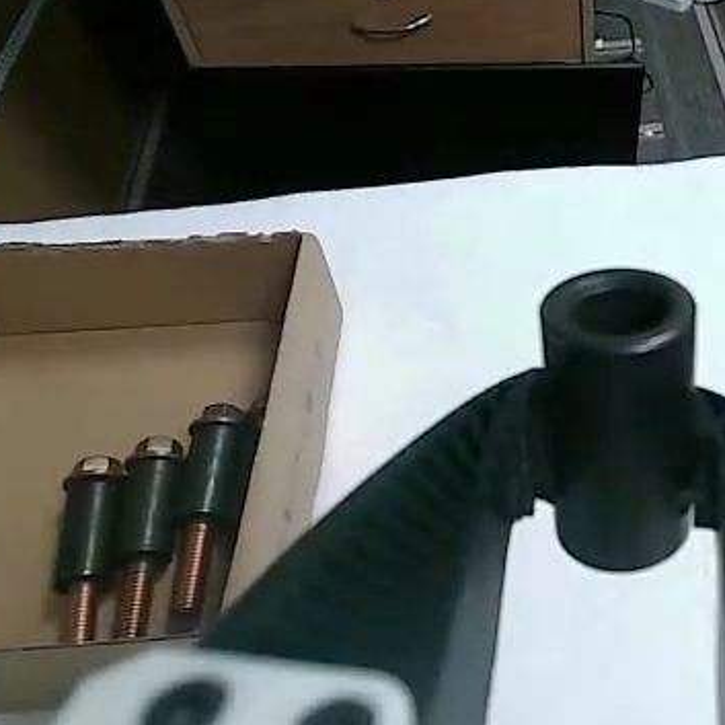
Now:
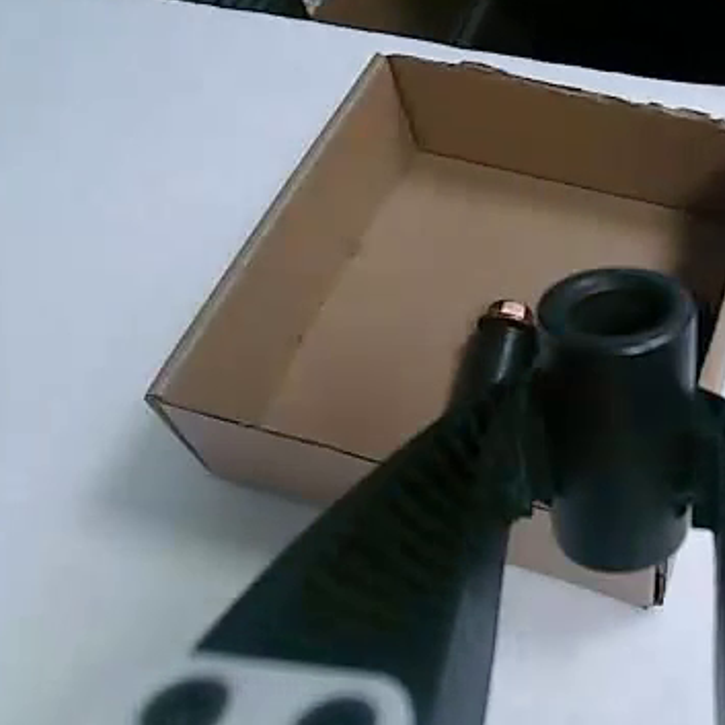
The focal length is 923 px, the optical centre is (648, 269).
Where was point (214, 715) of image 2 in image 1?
on the gripper
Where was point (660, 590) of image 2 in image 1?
hidden
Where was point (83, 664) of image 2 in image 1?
out of view
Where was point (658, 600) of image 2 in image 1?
hidden
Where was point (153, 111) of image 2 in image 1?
out of view
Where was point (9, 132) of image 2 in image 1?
out of view
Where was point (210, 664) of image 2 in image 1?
on the gripper
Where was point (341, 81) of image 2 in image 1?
out of view
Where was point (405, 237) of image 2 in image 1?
out of view
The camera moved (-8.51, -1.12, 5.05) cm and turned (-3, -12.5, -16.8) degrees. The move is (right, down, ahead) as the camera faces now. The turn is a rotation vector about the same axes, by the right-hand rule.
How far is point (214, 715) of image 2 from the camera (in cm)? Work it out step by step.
Match in image 1: it moves with the camera, so can't triangulate
Estimated depth ≈ 7.2 cm
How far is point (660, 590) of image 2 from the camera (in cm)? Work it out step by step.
Match in image 1: hidden, so can't triangulate
Estimated depth ≈ 26.7 cm
